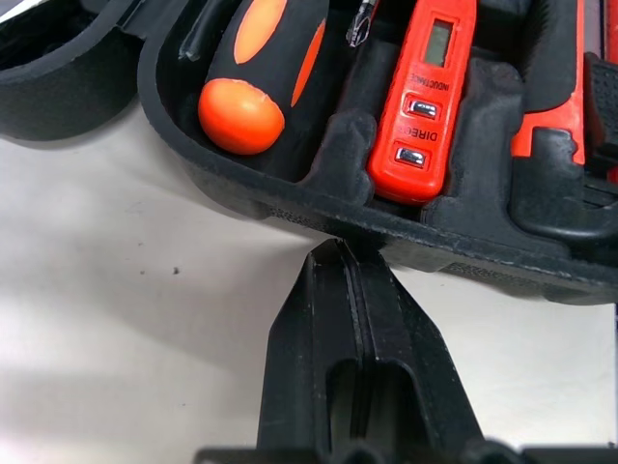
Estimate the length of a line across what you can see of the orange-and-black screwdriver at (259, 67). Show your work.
Physical size ≈ 2.4 cm
Opposite edges: (217, 50), (304, 86)
Size in pixels = √((304 - 217)² + (86 - 50)²) = 94 px
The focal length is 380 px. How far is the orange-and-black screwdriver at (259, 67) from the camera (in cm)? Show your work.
Distance from the camera = focal length · physical size / size in pixels = 380 · 2.4 / 94 = 9.7 cm
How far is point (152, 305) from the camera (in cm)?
9.6
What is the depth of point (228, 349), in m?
0.09
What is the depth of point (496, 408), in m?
0.09
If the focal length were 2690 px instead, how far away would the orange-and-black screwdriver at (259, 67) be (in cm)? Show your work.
Distance from the camera = focal length · physical size / size in pixels = 2690 · 2.4 / 94 = 68.7 cm
